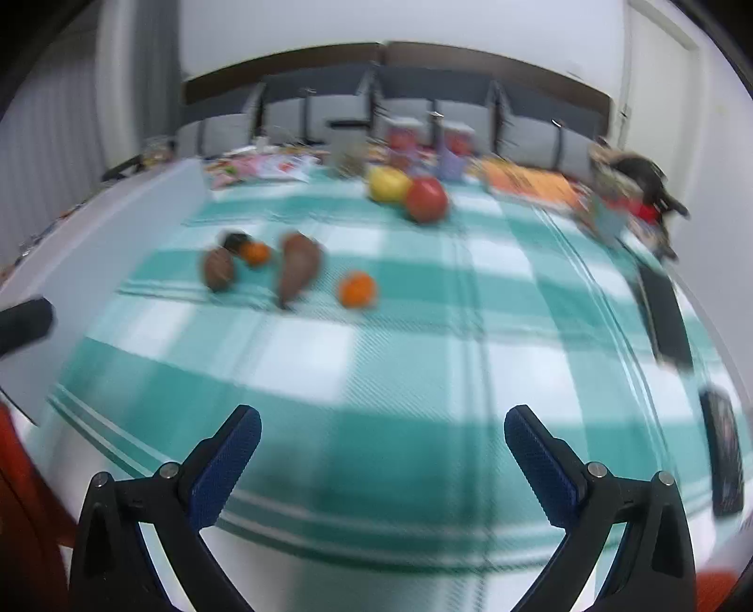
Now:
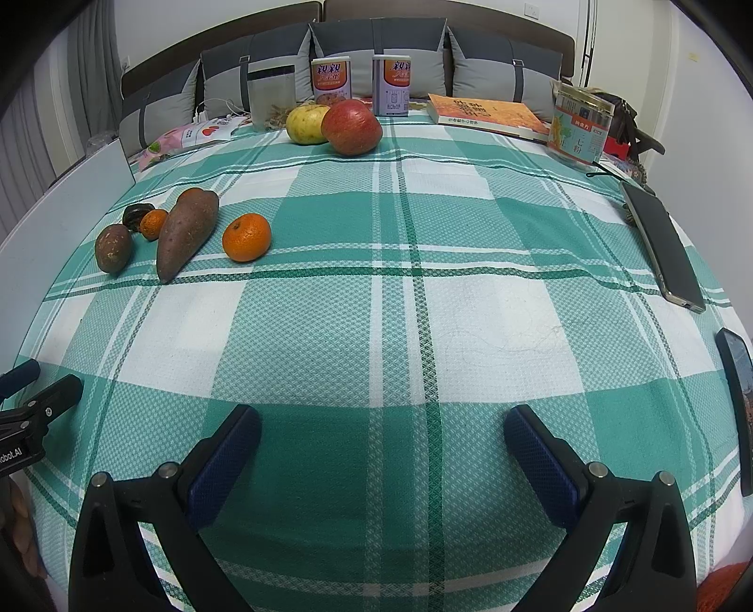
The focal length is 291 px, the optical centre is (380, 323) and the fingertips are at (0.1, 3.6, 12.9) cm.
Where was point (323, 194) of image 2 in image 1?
[407, 259]
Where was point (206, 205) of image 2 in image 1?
[316, 255]
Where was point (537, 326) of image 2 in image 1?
[555, 374]
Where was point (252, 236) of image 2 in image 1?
[364, 291]
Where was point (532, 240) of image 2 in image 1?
[557, 311]
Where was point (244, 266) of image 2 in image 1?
[353, 312]
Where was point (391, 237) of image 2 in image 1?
[460, 302]
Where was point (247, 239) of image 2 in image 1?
[359, 293]
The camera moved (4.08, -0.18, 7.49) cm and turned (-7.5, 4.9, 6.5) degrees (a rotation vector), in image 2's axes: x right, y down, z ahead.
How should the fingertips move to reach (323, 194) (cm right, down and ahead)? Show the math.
Match in image 1: (407, 259)
Lens distortion: too large to triangulate
Depth ≈ 22.0 cm
Right of the camera ≈ -4.8 cm
Down from the camera ≈ -10.7 cm
Offset = (right, down, depth) − fingertips = (-4.8, -10.7, 22.0) − (0.1, 3.6, 12.9) = (-4.9, -14.3, 9.1) cm
Between the fingers? no
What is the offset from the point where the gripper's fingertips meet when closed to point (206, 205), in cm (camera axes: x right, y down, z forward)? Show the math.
Match in image 1: (316, 255)
Lens distortion: too large to triangulate
Depth ≈ 17.4 cm
Right of the camera ≈ -12.9 cm
Down from the camera ≈ -8.8 cm
Offset = (right, down, depth) − fingertips = (-12.9, -8.8, 17.4) − (0.1, 3.6, 12.9) = (-13.0, -12.4, 4.5) cm
Between the fingers? no
